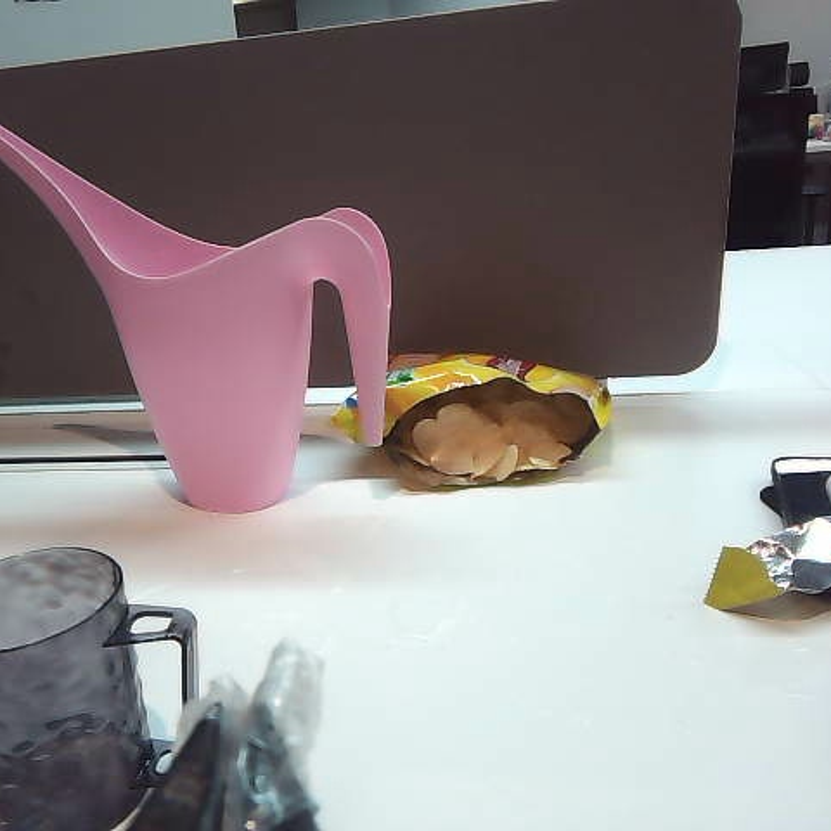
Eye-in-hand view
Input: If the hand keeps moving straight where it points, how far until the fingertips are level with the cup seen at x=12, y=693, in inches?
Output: 5.1
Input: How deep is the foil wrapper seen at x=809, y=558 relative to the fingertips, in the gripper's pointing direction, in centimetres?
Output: 25.4
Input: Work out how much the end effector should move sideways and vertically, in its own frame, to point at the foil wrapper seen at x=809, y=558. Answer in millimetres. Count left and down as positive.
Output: (-261, 197)
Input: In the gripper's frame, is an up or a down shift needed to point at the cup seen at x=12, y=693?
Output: down
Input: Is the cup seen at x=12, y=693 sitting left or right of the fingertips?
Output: left
